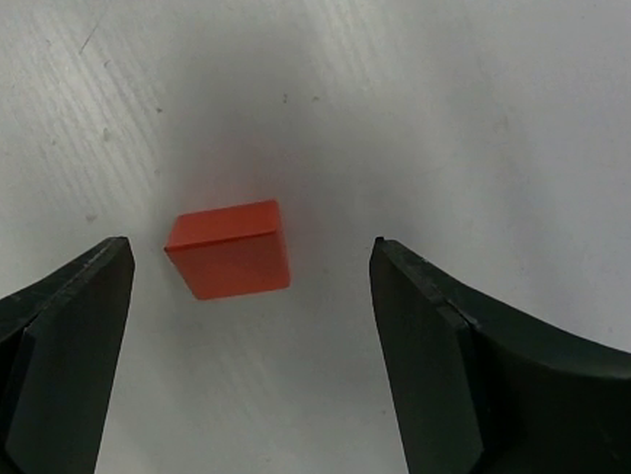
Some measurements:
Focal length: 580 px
| the red block @ <228, 249> lateral position vs fingertips | 0.2 inches to the left |
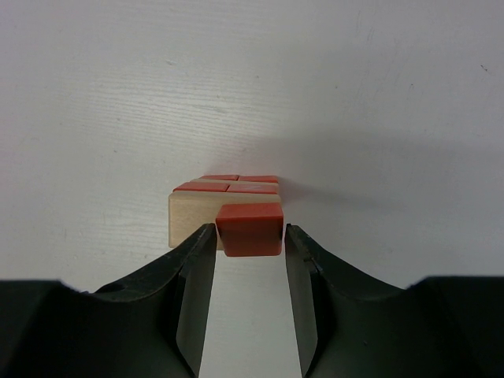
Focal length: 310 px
| the wood block tower @ <190, 213> lateral position vs fingertips | 1.2 inches to the left |
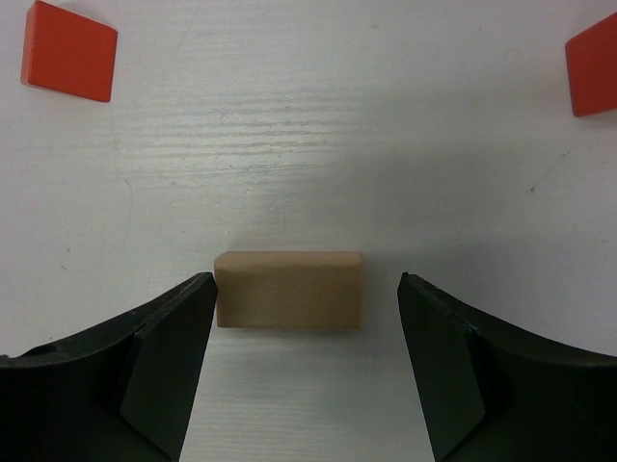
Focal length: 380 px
| the red blocks @ <69, 50> lateral position vs fingertips | 3.6 inches to the left |
